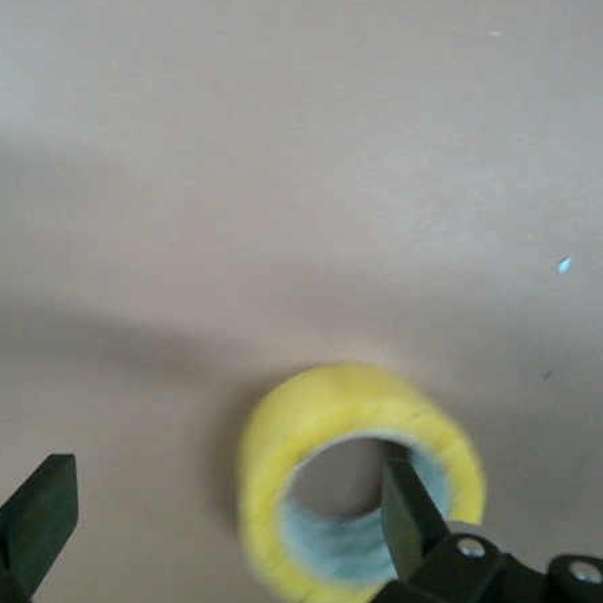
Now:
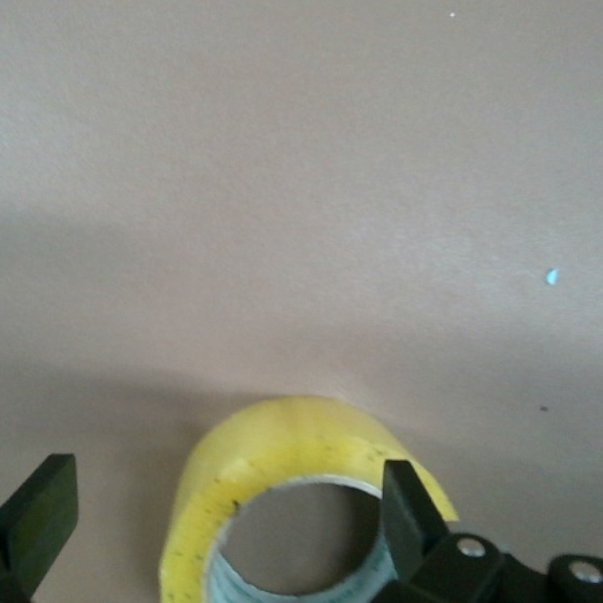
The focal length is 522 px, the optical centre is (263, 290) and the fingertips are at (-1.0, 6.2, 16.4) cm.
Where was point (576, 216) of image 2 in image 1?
[587, 214]
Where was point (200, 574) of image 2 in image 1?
[273, 506]
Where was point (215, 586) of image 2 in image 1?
[285, 514]
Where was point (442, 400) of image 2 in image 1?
[465, 367]
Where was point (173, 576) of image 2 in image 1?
[251, 508]
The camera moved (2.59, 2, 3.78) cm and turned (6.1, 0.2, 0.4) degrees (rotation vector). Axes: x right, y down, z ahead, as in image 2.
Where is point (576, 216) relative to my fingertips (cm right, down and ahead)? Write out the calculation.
Match in image 1: (587, 214)
Lens distortion: small
With the camera's turn undone = (587, 214) rotated by (-6.1, -0.2, -0.4) degrees = (581, 268)
Parallax in y = 268 - 216 = 52 px
Pixels from centre = 268 - 290 = -22 px
Depth = (focal length * move down - pixels from centre * move ahead) / parallax = (522 * 2 - (-22) * 3.78) / 52 = (1044 - (-83.16)) / 52 = 1127.16 / 52 = 21.7 cm
Right of the camera = (x - centre x) * depth / focal length = (576 - 263) * 21.7 / 522 = 13.0 cm
Down from the camera = (y - centre y) * depth / focal length = (216 - 290) * 21.7 / 522 = -3.1 cm
From the fingertips = (right, down, depth) - fingertips = (13.0, -3.1, 21.7) - (-1.0, 6.2, 16.4) = (14.0, -9.3, 5.3) cm
Would the fingertips close on that exact spot? no
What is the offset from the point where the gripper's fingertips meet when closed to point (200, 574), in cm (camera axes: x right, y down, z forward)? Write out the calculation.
Match in image 1: (273, 506)
Lens distortion: small
With the camera's turn undone = (273, 506) rotated by (-6.1, -0.2, -0.4) degrees = (273, 574)
Parallax in x = 273 - 200 = 73 px
Pixels from centre = 273 - 263 = 10 px
Depth = (focal length * move right - pixels from centre * move ahead) / parallax = (522 * 2.59 - 10 * 3.78) / 73 = (1351.98 - 37.8) / 73 = 1314.18 / 73 = 18.0 cm
Right of the camera = (x - centre x) * depth / focal length = (200 - 263) * 18.0 / 522 = -2.2 cm
Down from the camera = (y - centre y) * depth / focal length = (574 - 290) * 18.0 / 522 = 9.8 cm
From the fingertips = (right, down, depth) - fingertips = (-2.2, 9.8, 18.0) - (-1.0, 6.2, 16.4) = (-1.2, 3.6, 1.6) cm
Would the fingertips close on that exact spot? no
